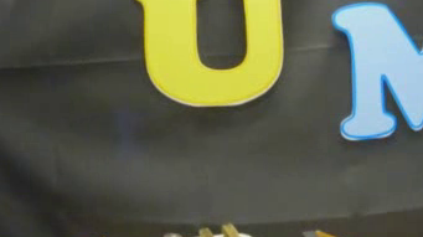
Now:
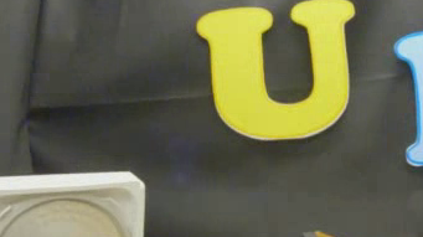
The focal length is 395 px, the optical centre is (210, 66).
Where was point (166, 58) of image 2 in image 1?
[102, 22]
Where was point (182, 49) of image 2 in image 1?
[118, 12]
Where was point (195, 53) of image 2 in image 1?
[130, 17]
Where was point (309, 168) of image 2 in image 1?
[240, 137]
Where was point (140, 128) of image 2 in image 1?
[73, 91]
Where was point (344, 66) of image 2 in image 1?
[279, 34]
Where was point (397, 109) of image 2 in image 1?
[332, 81]
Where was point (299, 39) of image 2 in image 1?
[234, 4]
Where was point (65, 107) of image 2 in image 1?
[1, 71]
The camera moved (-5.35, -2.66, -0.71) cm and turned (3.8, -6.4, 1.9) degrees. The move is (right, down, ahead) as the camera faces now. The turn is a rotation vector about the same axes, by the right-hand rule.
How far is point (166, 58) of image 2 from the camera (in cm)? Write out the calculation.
Same point in image 1: (102, 22)
Lens distortion: too large to triangulate
Estimated depth ≈ 94.7 cm
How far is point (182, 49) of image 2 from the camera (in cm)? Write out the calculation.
Same point in image 1: (118, 12)
Lens distortion: too large to triangulate
Estimated depth ≈ 94.1 cm
